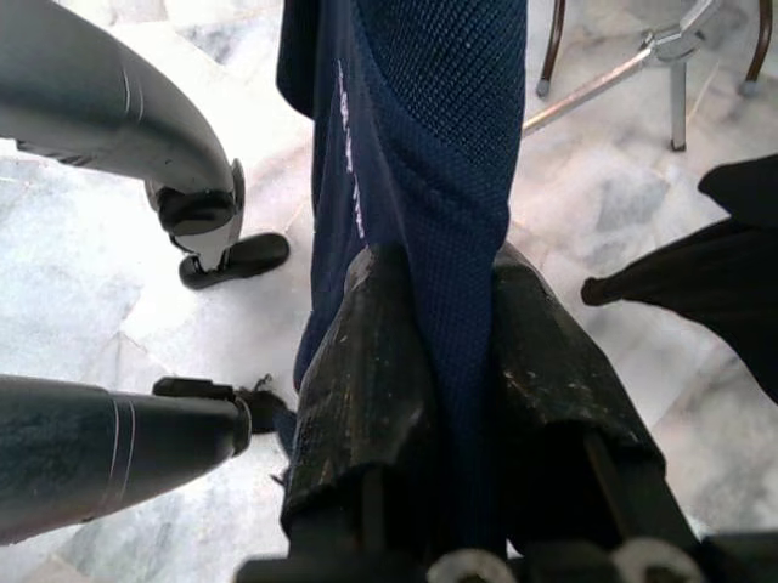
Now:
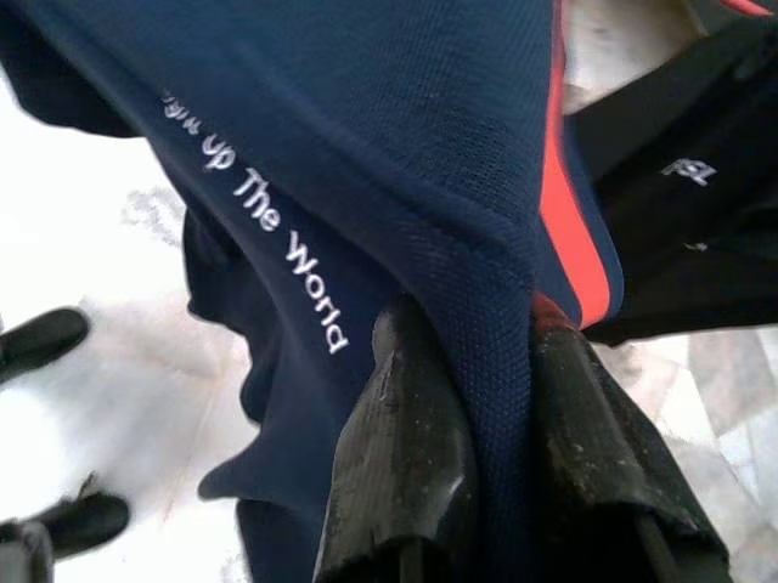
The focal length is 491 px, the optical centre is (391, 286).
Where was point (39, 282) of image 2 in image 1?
[261, 207]
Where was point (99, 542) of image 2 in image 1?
[261, 430]
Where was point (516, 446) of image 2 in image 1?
on the gripper
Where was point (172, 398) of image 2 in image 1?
hidden
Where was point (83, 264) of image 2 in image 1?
[296, 200]
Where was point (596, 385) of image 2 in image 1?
on the gripper
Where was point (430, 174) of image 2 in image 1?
moved
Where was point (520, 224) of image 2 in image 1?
on the gripper
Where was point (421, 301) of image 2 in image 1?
on the gripper
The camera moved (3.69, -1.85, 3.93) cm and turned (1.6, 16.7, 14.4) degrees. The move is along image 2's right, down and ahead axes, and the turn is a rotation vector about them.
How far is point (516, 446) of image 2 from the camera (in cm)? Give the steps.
In image 1: it moves with the camera, so can't triangulate
Depth ≈ 6.2 cm
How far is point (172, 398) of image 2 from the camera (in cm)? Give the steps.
In image 1: hidden, so can't triangulate
Depth ≈ 74.8 cm
